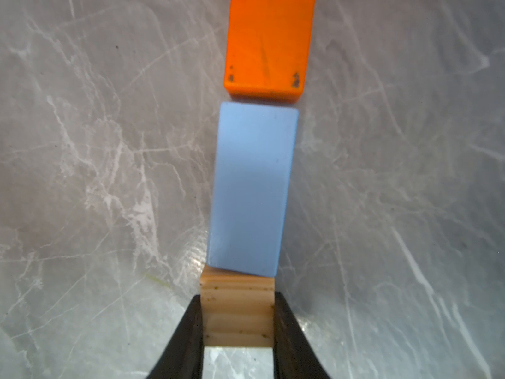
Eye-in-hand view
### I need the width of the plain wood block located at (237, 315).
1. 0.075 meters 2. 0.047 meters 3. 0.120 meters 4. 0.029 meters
4. 0.029 meters

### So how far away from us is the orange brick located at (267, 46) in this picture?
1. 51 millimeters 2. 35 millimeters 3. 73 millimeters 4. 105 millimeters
3. 73 millimeters

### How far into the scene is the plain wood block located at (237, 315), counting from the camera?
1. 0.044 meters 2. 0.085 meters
2. 0.085 meters

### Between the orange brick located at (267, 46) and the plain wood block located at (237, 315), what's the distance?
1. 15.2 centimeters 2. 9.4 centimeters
2. 9.4 centimeters

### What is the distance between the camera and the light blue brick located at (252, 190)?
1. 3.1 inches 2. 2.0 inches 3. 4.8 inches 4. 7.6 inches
1. 3.1 inches

